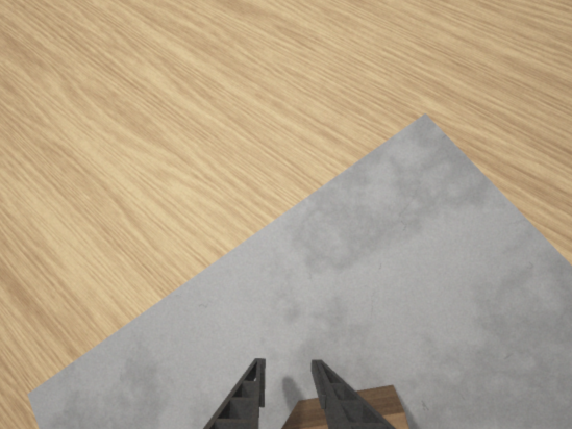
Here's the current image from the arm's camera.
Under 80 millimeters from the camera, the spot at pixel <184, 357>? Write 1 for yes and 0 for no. 0
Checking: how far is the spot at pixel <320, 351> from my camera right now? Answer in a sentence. It's about 180 millimeters away.
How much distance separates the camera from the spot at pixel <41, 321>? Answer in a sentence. It's about 215 millimeters away.
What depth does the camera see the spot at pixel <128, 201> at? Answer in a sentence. It's roughly 223 millimeters from the lens.
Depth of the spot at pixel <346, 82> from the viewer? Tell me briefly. Roughly 213 millimeters from the viewpoint.
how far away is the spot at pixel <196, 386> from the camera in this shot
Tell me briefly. Close to 188 millimeters.
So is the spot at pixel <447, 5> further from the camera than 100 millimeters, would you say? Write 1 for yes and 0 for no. 1
